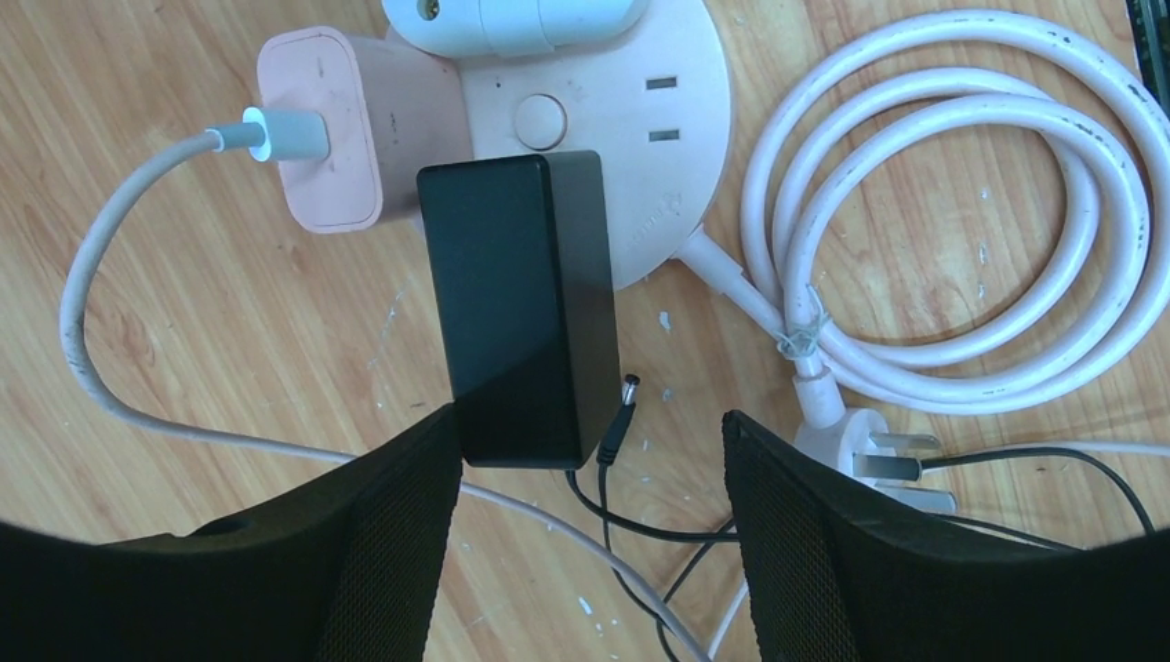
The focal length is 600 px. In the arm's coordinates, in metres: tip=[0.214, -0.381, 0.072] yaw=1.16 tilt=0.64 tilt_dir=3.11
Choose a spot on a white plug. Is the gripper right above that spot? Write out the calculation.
White plug: at (457, 28)
Spot straight below the gripper: (592, 411)
Error right in the image: about -0.038 m
Error up in the image: about 0.090 m
Image right, in the arm's axes = (cos(yaw), sin(yaw)) = (cos(1.16), sin(1.16)) = (0.399, 0.917)
Image up, in the arm's axes = (-sin(yaw), cos(yaw)) = (-0.917, 0.399)
Move = error right * image right + error up * image up = -0.038 * (0.399, 0.917) + 0.090 * (-0.917, 0.399) = (-0.098, 0.001) m
New position = tip + move = (0.214, -0.381) + (-0.098, 0.001) = (0.116, -0.380) m
Distance to move = sqrt((-0.098)^2 + 0.001^2) = 0.098 m
Lined up (within 0.02 m)? 0.098 >= 0.02, so no
